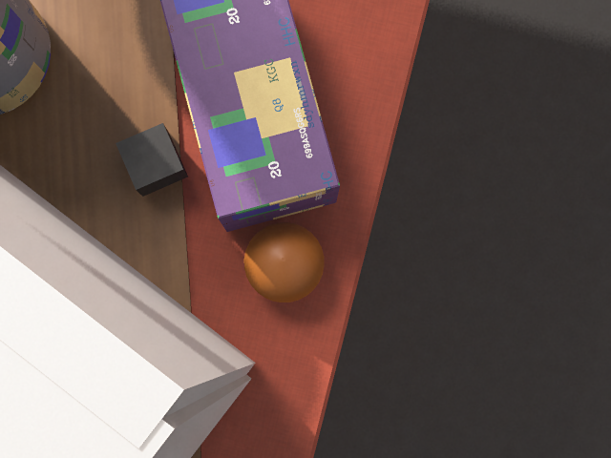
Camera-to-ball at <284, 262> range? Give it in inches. 23.2
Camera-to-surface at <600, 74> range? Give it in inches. 60.6
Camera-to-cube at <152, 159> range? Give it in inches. 23.9
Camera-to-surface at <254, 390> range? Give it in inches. 24.7
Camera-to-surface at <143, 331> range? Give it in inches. 12.3
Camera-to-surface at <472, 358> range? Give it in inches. 59.1
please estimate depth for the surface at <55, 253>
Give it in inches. 13.6
